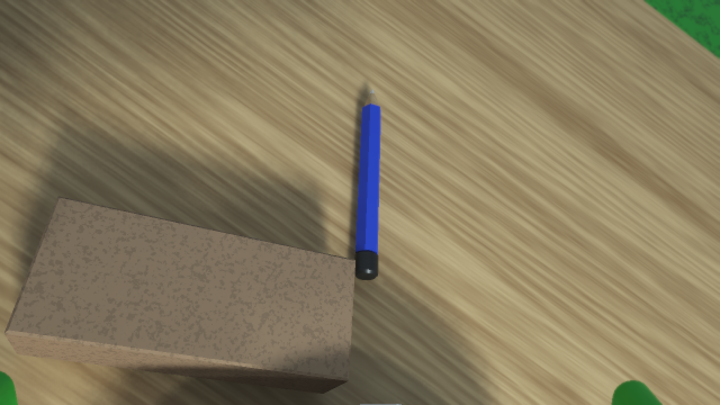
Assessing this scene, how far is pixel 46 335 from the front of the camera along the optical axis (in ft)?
0.462

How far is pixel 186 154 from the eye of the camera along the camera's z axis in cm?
21.0

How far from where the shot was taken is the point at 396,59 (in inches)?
11.15

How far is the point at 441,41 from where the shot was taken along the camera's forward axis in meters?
0.305

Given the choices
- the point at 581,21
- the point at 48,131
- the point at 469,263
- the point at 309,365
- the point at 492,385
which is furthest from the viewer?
the point at 581,21

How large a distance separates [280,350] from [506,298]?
118 millimetres

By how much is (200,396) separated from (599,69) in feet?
1.045

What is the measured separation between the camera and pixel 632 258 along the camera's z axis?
283 millimetres

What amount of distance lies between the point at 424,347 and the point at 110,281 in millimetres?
119

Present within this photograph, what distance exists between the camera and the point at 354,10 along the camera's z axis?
0.288 meters

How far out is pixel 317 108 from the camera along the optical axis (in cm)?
24.7

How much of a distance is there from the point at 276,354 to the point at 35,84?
5.38 inches

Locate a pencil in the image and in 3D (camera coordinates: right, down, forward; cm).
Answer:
(368,191), at (0.4, -0.4, 22.5)

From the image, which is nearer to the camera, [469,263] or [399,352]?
[399,352]

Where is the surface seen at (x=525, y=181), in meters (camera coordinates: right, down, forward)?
(0.087, -0.011, 0.279)

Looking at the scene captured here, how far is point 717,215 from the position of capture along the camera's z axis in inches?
13.06

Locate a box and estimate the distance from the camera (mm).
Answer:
[183,302], 158 mm

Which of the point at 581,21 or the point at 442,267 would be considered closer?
the point at 442,267

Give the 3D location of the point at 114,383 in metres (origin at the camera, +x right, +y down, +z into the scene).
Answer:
(-0.076, 0.056, 0.165)
